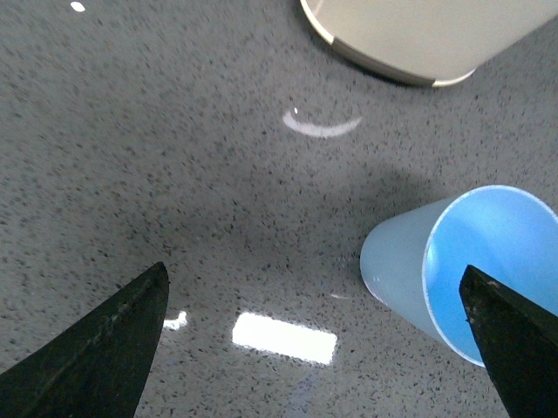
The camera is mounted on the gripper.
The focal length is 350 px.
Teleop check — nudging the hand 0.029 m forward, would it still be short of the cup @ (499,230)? yes
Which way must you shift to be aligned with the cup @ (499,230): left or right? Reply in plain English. Right!
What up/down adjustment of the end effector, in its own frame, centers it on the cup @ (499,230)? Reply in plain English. The gripper should go 0.028 m down.
